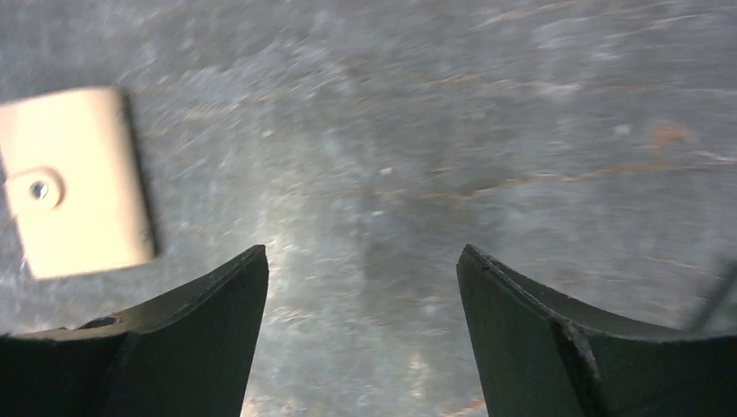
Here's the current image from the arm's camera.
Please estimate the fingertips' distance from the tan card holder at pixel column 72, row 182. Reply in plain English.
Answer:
Roughly 18.5 centimetres.
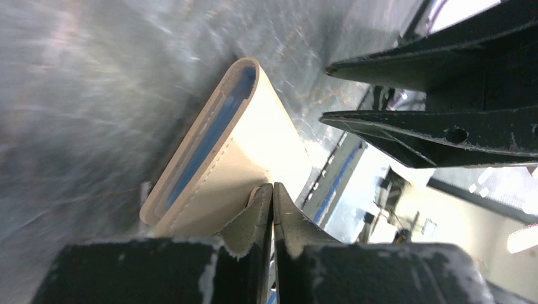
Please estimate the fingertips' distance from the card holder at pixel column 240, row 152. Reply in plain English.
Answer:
Roughly 3.8 centimetres.
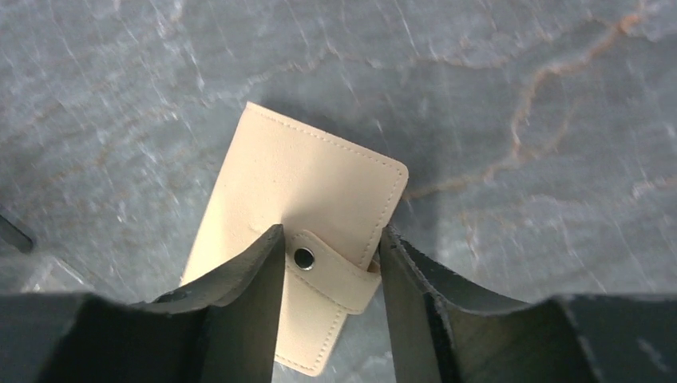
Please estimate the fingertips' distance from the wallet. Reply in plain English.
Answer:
Roughly 2.6 centimetres.
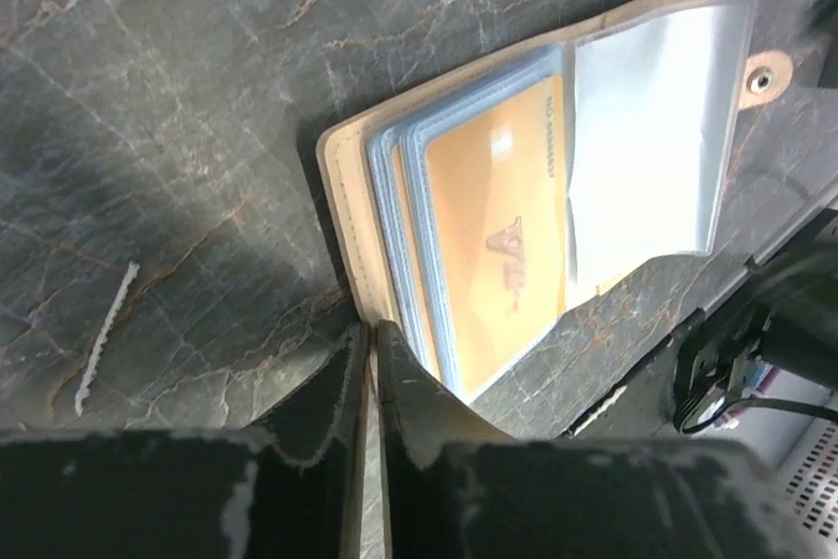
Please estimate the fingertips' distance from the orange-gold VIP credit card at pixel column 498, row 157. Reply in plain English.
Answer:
Roughly 5.9 centimetres.
